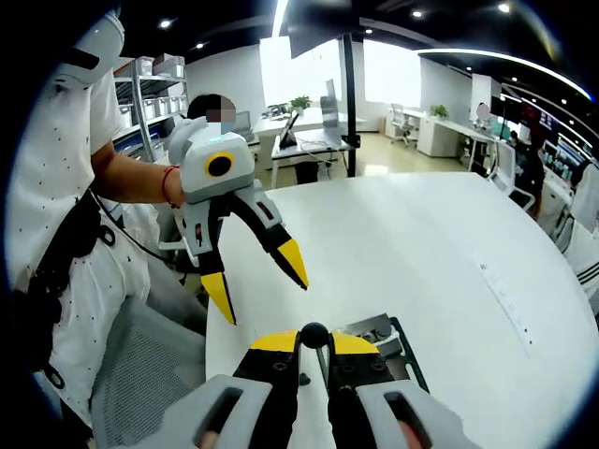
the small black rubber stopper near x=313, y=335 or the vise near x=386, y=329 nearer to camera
small black rubber stopper
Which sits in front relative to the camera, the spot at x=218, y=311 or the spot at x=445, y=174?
spot at x=218, y=311
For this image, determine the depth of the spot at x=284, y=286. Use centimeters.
36
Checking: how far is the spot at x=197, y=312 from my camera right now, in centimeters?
39
